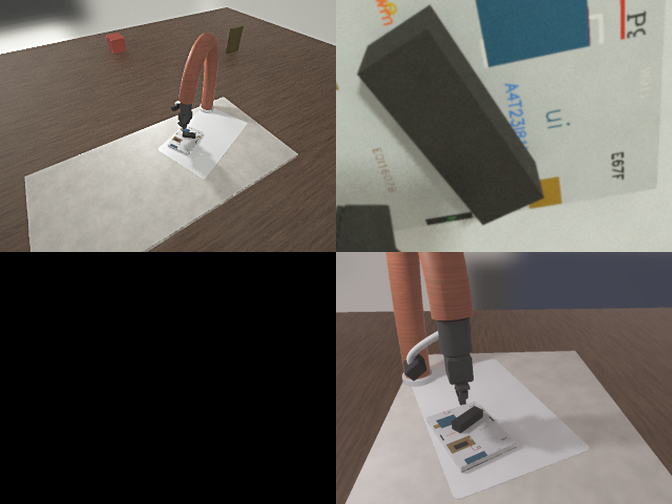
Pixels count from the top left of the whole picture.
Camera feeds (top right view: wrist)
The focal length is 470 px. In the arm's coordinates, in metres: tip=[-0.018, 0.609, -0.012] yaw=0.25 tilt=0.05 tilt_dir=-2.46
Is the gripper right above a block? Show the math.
Block: at (451, 116)
Going straight down, the gripper lands at: (381, 71)
Gap right in the picture ~ 0.025 m
Gap up in the picture ~ -0.004 m
Picture right, in the arm's axes = (cos(yaw), sin(yaw)) = (cos(0.25), sin(0.25)) = (0.969, 0.247)
Picture up, in the arm's axes = (-sin(yaw), cos(yaw)) = (-0.247, 0.969)
Move = gap right * picture right + gap up * picture up = 0.025 * (0.969, 0.247) + (-0.004) * (-0.247, 0.969) = (0.025, 0.002) m
Target = tip + move = (-0.018, 0.609) + (0.025, 0.002) = (0.007, 0.611) m
Length of the move = sqrt(0.025**2 + 0.002**2) = 0.025 m
Lined up (within 0.02 m)? 0.025 >= 0.02, so no
